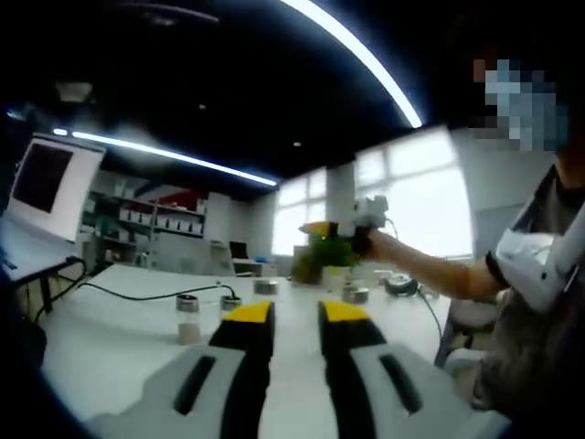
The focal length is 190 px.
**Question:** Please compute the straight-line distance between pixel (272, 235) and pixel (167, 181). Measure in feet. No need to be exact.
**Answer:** 11

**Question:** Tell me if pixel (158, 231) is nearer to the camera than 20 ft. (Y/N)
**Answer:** Y

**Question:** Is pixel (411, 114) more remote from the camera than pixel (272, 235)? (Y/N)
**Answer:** N

